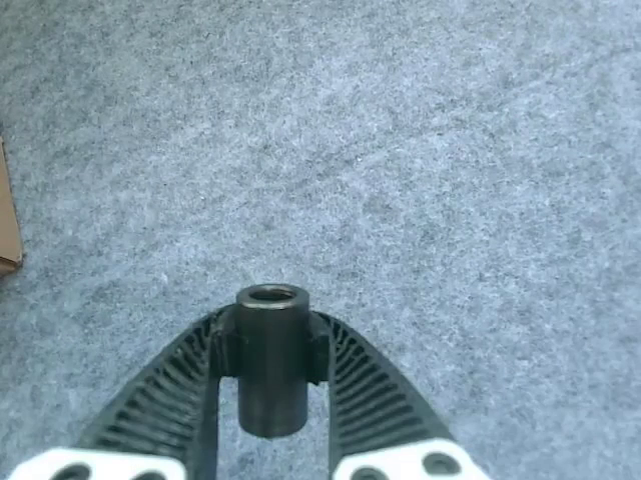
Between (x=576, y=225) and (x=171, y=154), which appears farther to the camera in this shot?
(x=171, y=154)

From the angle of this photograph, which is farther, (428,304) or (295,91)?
(295,91)

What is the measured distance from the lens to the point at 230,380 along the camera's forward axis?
0.163 metres

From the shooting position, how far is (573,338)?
0.148 metres

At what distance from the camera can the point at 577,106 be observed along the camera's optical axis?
17.4cm

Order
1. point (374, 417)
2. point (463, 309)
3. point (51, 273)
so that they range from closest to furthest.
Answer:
point (374, 417), point (463, 309), point (51, 273)

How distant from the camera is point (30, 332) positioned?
18.6cm

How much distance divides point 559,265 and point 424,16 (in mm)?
122

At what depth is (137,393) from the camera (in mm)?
92

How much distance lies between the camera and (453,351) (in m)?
0.153

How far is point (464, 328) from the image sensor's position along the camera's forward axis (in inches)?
6.09

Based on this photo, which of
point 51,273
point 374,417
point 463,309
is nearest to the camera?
point 374,417

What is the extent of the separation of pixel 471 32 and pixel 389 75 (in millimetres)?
39

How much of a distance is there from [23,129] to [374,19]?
17.8 cm

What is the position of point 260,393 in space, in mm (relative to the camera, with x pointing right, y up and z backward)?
(-17, -39, -115)

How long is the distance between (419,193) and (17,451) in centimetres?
18.1

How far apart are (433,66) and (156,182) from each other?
0.128 meters

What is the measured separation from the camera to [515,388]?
5.74 inches

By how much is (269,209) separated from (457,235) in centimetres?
7.4

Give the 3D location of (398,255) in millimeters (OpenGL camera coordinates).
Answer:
(26, -6, -167)

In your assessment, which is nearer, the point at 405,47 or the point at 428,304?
the point at 428,304

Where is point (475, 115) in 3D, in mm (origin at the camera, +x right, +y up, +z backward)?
(58, 50, -180)

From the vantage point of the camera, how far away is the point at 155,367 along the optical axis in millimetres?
100
